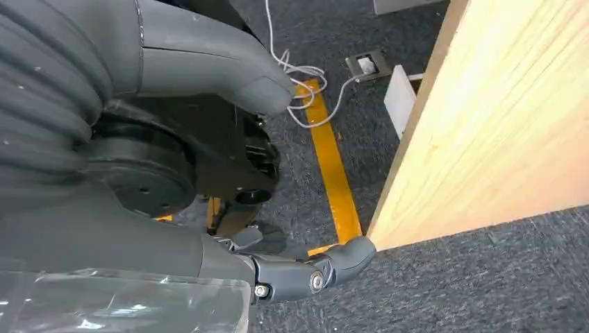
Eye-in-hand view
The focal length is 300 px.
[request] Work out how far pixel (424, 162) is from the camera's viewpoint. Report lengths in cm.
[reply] 34.5 cm
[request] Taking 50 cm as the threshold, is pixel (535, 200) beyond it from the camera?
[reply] yes
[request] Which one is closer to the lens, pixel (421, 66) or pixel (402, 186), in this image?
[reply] pixel (402, 186)
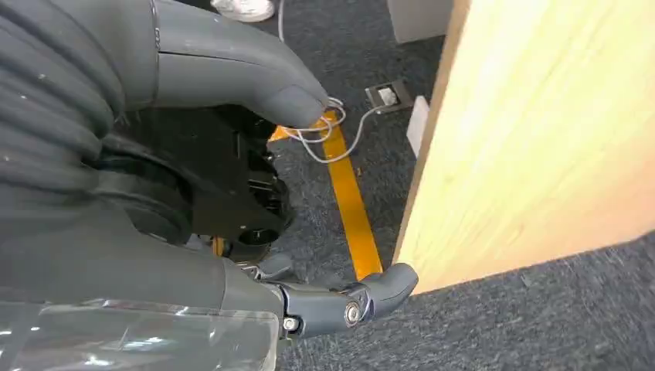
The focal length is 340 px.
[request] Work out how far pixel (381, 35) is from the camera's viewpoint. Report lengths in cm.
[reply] 137.7 cm
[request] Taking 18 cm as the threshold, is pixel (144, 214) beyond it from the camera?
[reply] yes
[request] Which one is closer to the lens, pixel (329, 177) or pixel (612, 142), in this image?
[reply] pixel (612, 142)
